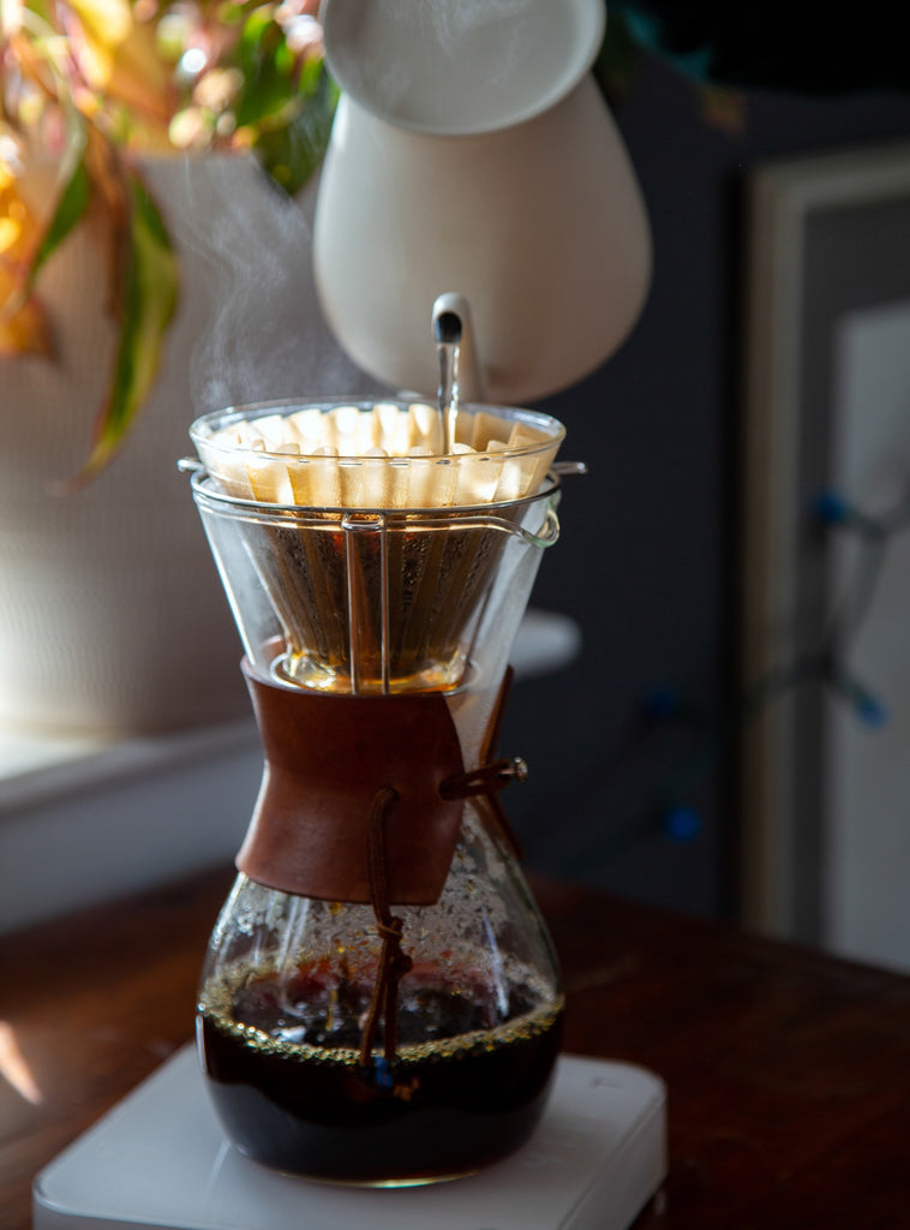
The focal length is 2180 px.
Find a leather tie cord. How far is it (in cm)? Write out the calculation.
Pixel: (388, 936)
Edges: (383, 786), (388, 1062)
Size in the image = sqrt((388 - 383)**2 + (1062 - 786)**2) = 276 px
Real size ~ 8.2 cm
Distance from the camera = focal length * real size / size in the image = 2180 * 8.2 / 276 = 64.8 cm
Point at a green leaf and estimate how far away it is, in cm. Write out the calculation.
Pixel: (137, 327)
Edges: (93, 477), (137, 174)
Size in the image = sqrt((137 - 93)**2 + (477 - 174)**2) = 306 px
Real size ~ 12.7 cm
Distance from the camera = focal length * real size / size in the image = 2180 * 12.7 / 306 = 90.5 cm
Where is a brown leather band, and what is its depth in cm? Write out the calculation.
Pixel: (346, 789)
Edges: (245, 660), (417, 903)
Size in the image = sqrt((417 - 245)**2 + (903 - 660)**2) = 298 px
Real size ~ 9.0 cm
Distance from the camera = focal length * real size / size in the image = 2180 * 9.0 / 298 = 65.8 cm
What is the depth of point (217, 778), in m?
1.069
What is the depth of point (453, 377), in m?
0.701
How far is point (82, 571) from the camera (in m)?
0.940
